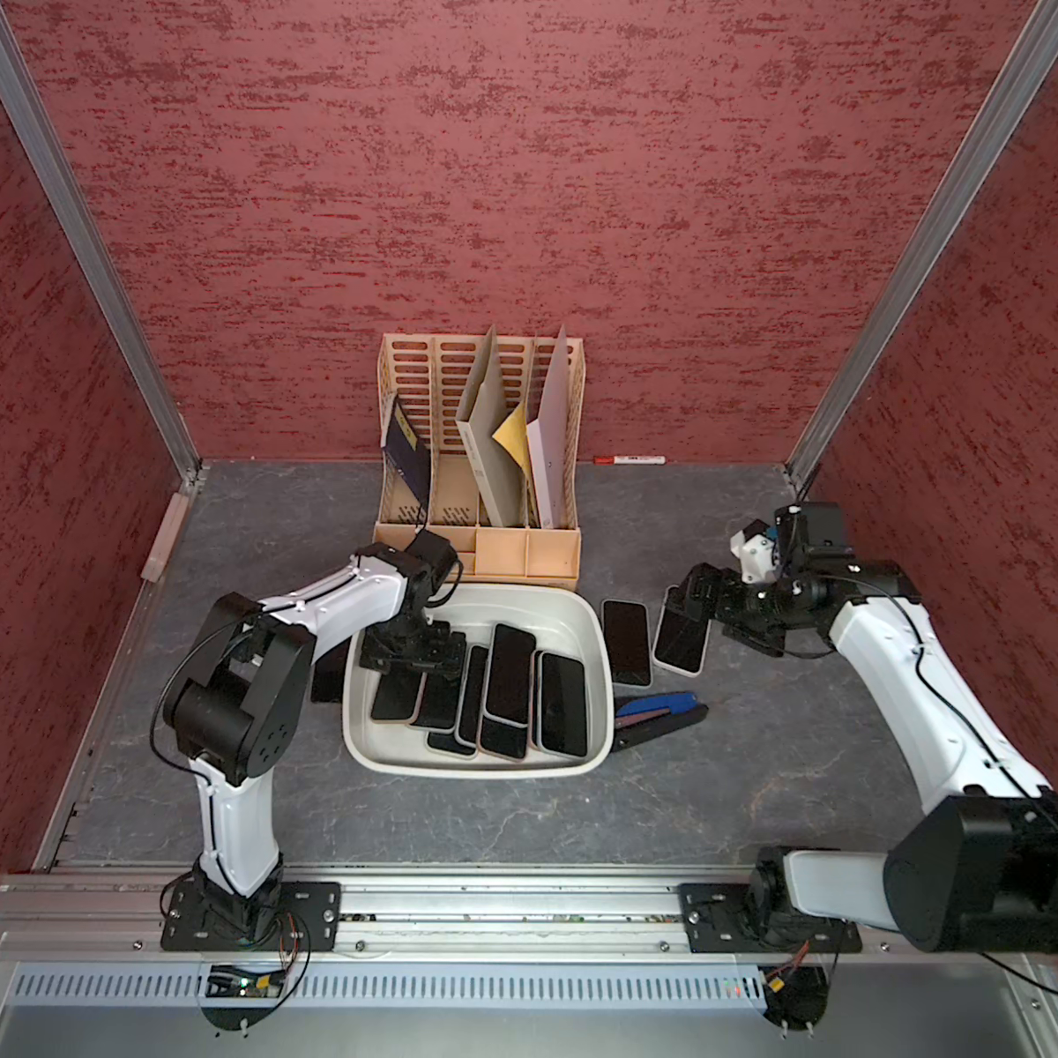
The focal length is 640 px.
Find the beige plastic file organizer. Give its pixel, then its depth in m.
(483, 548), 1.043 m
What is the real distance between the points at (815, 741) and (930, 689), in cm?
49.2
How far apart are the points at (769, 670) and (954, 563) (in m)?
0.29
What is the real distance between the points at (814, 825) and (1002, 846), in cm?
48.5
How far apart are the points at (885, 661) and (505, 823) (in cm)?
50.7
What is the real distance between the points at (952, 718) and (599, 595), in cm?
61.3
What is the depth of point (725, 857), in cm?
80.7
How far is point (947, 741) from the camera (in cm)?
44.9
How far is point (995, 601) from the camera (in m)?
0.81
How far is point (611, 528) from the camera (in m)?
1.14
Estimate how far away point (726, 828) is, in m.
0.83
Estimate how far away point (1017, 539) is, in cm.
78.4
